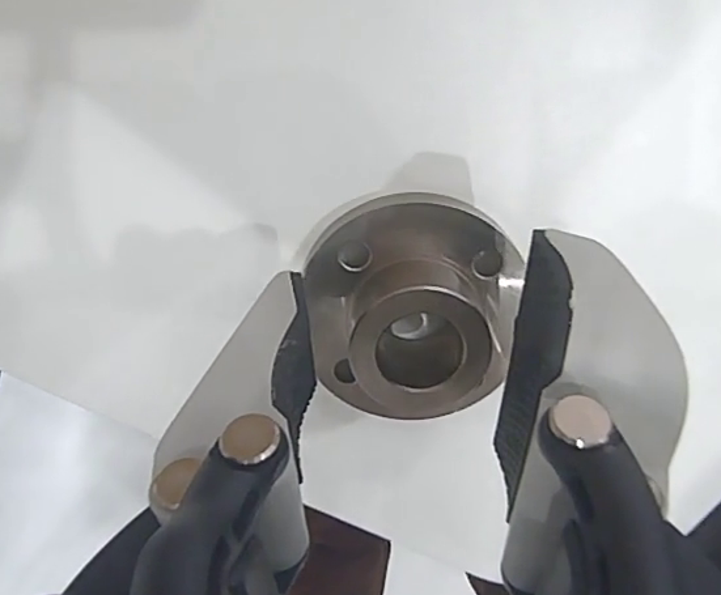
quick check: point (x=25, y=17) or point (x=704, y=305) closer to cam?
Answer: point (x=25, y=17)
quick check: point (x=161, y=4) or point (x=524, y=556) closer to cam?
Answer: point (x=524, y=556)
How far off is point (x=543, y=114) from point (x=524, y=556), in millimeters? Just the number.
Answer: 89
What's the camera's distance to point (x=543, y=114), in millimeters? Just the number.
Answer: 131
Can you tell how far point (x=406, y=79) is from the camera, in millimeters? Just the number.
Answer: 129
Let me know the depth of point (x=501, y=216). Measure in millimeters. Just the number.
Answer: 141
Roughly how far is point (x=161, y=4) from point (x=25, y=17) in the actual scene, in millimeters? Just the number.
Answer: 27
